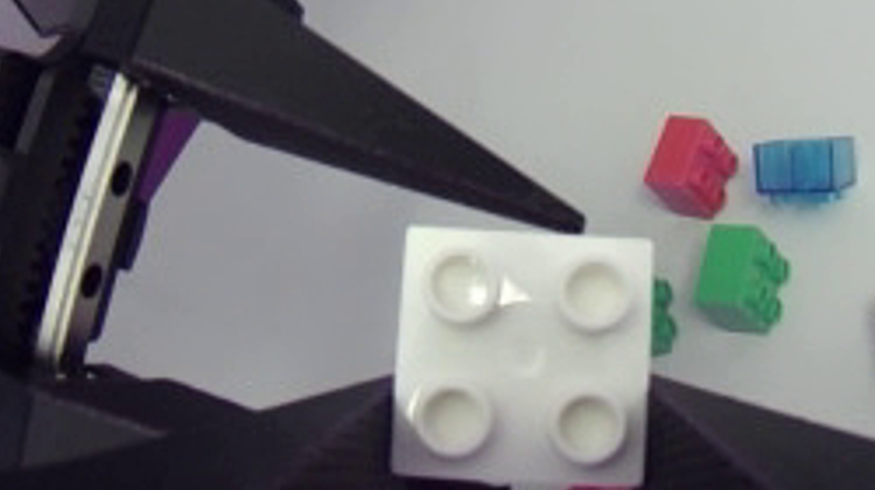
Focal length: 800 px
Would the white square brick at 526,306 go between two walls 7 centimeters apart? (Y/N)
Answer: Y.
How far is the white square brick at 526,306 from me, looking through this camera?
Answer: 0.096 meters.
